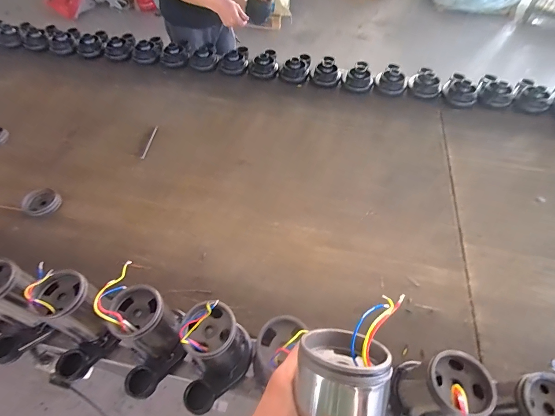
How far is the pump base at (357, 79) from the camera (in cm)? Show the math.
Edge pixels: (359, 61), (359, 93)
Physical size ≈ 12.5 cm
Size in pixels = 93 − 61 = 32 px
Focal length ≈ 310 px
Depth = focal length × physical size ÷ size in pixels = 310 × 12.5 ÷ 32 = 121.1 cm
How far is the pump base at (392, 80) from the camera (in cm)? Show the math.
Edge pixels: (391, 63), (391, 96)
Physical size ≈ 12.6 cm
Size in pixels = 96 − 63 = 33 px
Depth = focal length × physical size ÷ size in pixels = 310 × 12.6 ÷ 33 = 118.4 cm
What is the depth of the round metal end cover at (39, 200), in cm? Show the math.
Edge pixels: (20, 206), (61, 198)
Physical size ≈ 11.5 cm
Size in pixels = √((61 − 20)² + (206 − 198)²) = 42 px
Depth = focal length × physical size ÷ size in pixels = 310 × 11.5 ÷ 42 = 84.9 cm
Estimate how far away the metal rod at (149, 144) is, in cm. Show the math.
Edge pixels: (157, 125), (141, 159)
Physical size ≈ 12.2 cm
Size in pixels = √((157 − 141)² + (159 − 125)²) = 38 px
Depth = focal length × physical size ÷ size in pixels = 310 × 12.2 ÷ 38 = 99.5 cm
